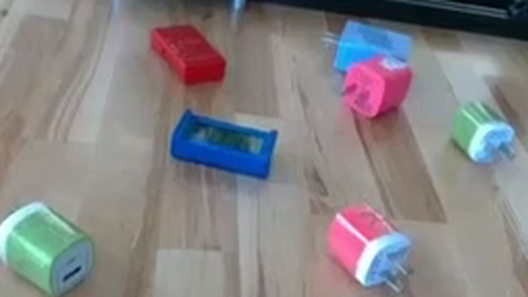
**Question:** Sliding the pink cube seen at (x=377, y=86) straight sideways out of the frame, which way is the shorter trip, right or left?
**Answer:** right

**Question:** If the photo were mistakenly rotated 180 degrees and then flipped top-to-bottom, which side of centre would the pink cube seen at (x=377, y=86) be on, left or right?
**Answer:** left

